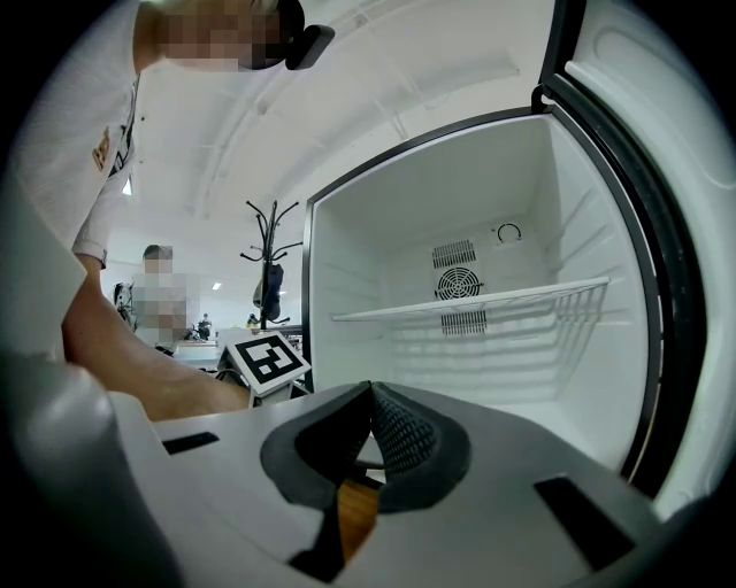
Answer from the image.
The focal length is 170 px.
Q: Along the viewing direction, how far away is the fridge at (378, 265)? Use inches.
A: 18.4 in
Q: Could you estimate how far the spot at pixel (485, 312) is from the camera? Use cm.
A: 32.5 cm
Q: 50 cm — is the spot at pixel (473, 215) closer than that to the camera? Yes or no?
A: Yes
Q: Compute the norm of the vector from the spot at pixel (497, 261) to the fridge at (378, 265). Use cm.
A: 28.8 cm
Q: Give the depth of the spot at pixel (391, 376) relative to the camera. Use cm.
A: 42.0 cm
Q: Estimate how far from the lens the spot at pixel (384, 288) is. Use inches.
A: 18.4 in
